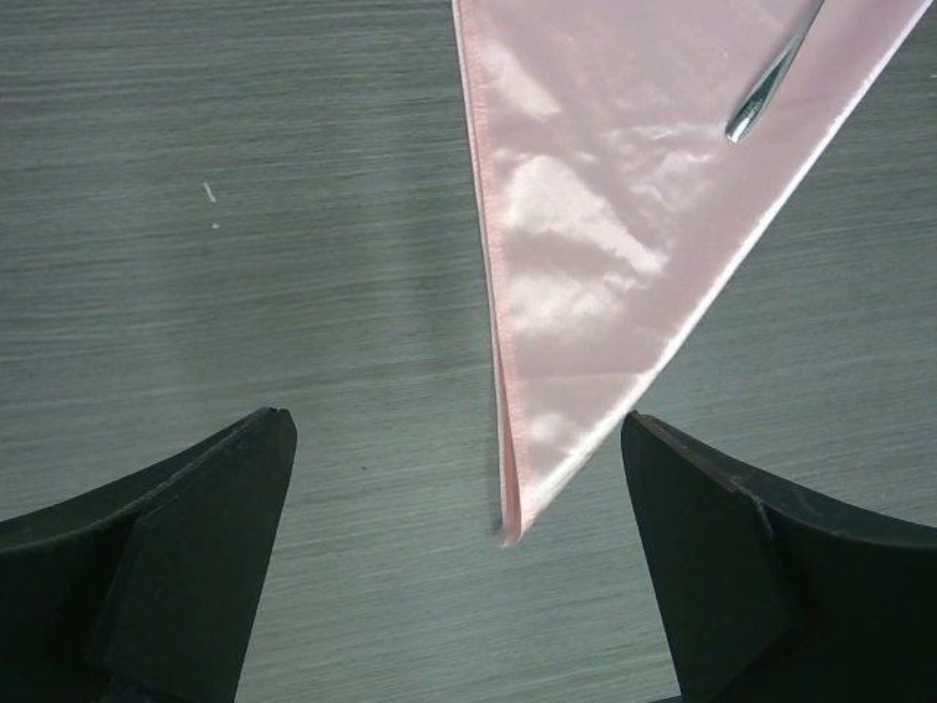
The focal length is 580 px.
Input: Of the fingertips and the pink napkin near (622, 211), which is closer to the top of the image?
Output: The pink napkin near (622, 211).
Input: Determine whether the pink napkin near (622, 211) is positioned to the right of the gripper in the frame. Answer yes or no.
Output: Yes.
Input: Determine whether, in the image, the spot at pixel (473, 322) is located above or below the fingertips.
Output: Above.
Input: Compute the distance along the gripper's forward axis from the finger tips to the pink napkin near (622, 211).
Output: 0.194 metres.
